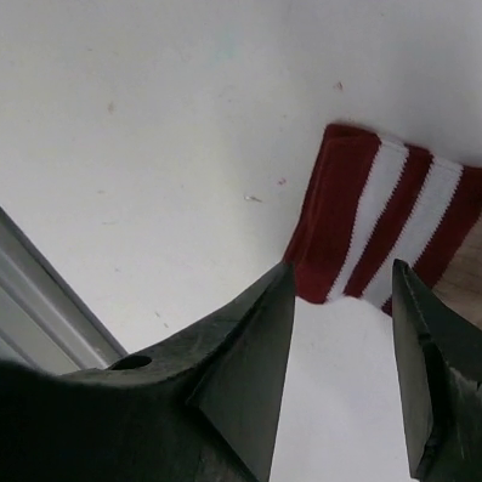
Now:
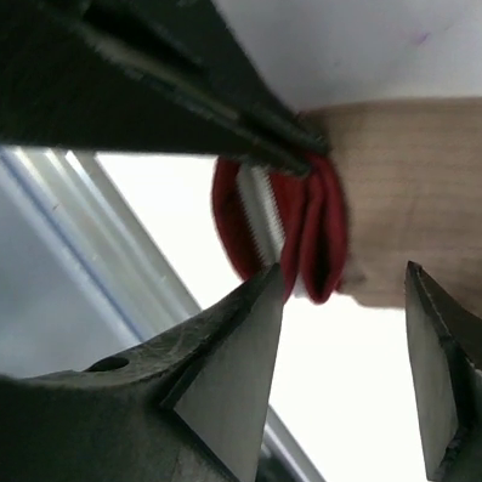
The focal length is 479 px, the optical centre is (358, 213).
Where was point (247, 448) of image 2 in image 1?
on the gripper
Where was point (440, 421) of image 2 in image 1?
on the gripper
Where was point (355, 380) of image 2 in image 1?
[315, 422]
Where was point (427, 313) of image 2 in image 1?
on the gripper
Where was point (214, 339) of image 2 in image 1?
on the gripper
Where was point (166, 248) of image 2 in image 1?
[110, 321]
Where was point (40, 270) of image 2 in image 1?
out of view
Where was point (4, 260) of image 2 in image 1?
out of view
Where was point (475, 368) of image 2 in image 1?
on the gripper
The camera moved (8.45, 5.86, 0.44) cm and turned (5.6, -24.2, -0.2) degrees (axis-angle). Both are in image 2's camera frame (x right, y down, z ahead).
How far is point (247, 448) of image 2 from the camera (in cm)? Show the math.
Same point in image 1: it moves with the camera, so can't triangulate
Depth ≈ 10.5 cm
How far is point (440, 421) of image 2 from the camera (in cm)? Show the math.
Same point in image 1: it moves with the camera, so can't triangulate
Depth ≈ 8.4 cm
